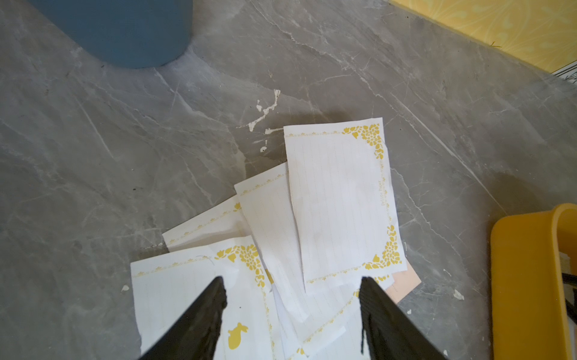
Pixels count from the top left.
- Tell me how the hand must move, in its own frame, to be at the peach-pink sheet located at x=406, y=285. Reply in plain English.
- It's 11.5 centimetres to the right, 9.4 centimetres down and 6.8 centimetres forward in the gripper's frame.
